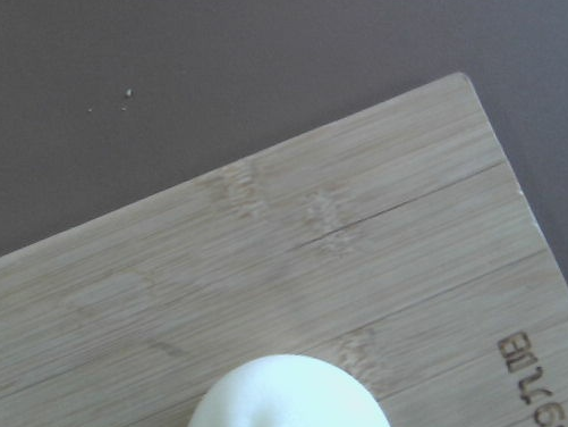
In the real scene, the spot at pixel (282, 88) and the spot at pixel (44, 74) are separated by 3.4 in, point to point.
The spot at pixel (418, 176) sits 6.9 in from the camera.
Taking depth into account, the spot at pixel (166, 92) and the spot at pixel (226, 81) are 0.9 in apart.
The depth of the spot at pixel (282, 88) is 7.5 in.
